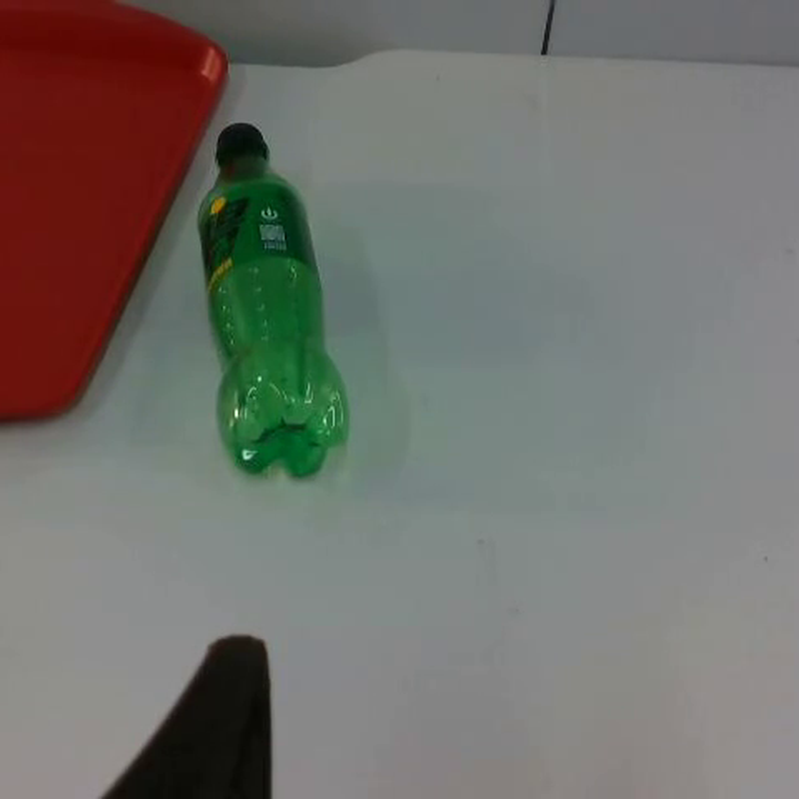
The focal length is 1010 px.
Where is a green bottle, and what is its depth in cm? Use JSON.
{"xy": [283, 406], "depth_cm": 45.8}
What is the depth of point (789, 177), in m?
0.634
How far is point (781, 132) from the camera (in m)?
0.664
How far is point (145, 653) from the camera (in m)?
0.429
